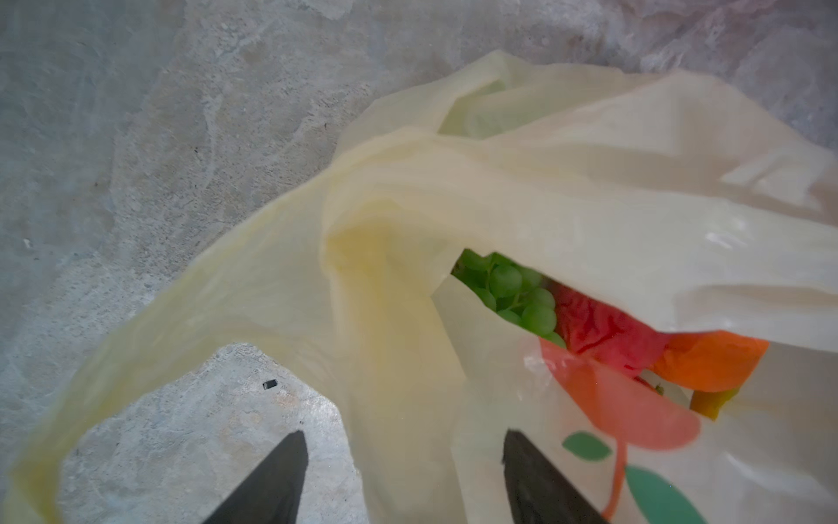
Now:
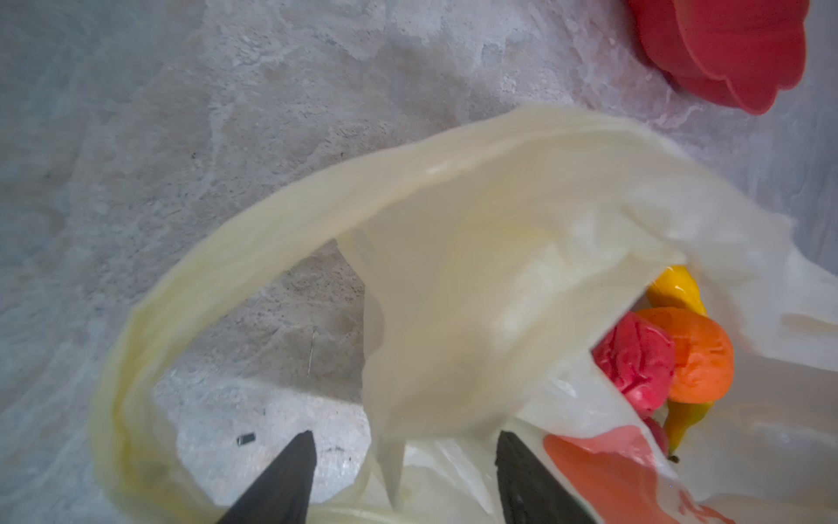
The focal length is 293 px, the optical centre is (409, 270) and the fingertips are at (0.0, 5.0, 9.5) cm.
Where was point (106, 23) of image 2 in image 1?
[111, 42]
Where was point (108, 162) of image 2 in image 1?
[134, 166]
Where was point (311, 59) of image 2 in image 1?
[286, 31]
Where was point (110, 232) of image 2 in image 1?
[145, 224]
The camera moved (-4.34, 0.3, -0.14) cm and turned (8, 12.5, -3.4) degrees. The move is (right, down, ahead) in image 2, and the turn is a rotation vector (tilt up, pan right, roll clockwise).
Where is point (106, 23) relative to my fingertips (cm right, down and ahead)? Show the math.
Same point in image 1: (111, 42)
Lens distortion: small
Without the rotation = (111, 42) rotated by (-8, -12.5, 3.4) degrees = (10, 28)
Parallax in x = 10 - 106 = -96 px
Pixels from centre = 10 - 409 = -399 px
Depth = (focal length × move right - pixels from centre × move ahead) / parallax = (293 × (-4.34) - (-399) × (-0.14)) / (-96) = (-1271.62 - 55.86) / (-96) = -1327.48 / (-96) = 13.8 cm
Right of the camera ≈ -14.3 cm
Down from the camera ≈ -10.9 cm
From the fingertips = (right, down, depth) - fingertips = (-14.3, -10.9, 13.8) - (0.0, 5.0, 9.5) = (-14.3, -15.9, 4.3) cm
Would closing now pinch that exact spot? no
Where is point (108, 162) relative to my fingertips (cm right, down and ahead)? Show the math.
Same point in image 1: (134, 166)
Lens distortion: small
Without the rotation = (134, 166) rotated by (-8, -12.5, 3.4) degrees = (9, 167)
Parallax in x = 9 - 108 = -99 px
Pixels from centre = 9 - 409 = -400 px
Depth = (focal length × move right - pixels from centre × move ahead) / parallax = (293 × (-4.34) - (-400) × (-0.14)) / (-99) = (-1271.62 - 56) / (-99) = -1327.62 / (-99) = 13.4 cm
Right of the camera ≈ -13.8 cm
Down from the camera ≈ -4.7 cm
From the fingertips = (right, down, depth) - fingertips = (-13.8, -4.7, 13.4) - (0.0, 5.0, 9.5) = (-13.8, -9.7, 3.9) cm
Would closing now pinch that exact spot? no
